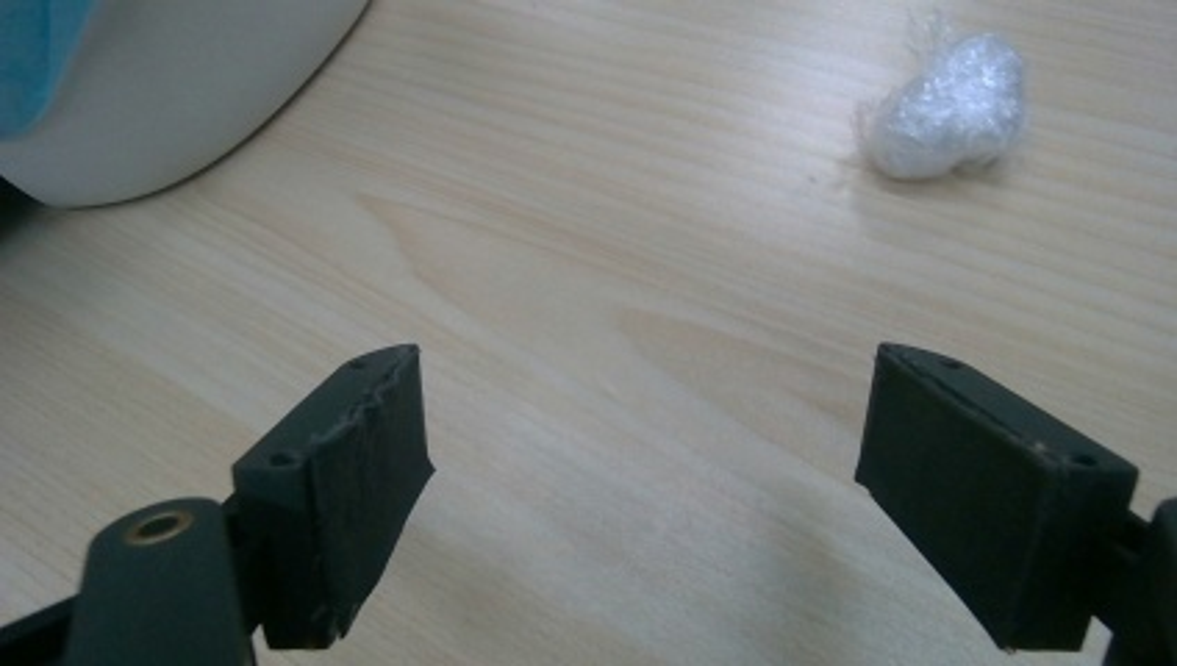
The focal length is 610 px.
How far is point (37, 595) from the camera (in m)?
0.121
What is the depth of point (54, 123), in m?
0.154
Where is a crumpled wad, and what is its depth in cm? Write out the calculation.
Location: (947, 106)
Opposite edges: (899, 179), (1004, 42)
Apparent size = √((1004 − 899)² + (179 − 42)²) = 173 px
Real size ≈ 4.8 cm
Distance = focal length × real size / apparent size = 610 × 4.8 / 173 = 16.9 cm
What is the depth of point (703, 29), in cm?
21.0
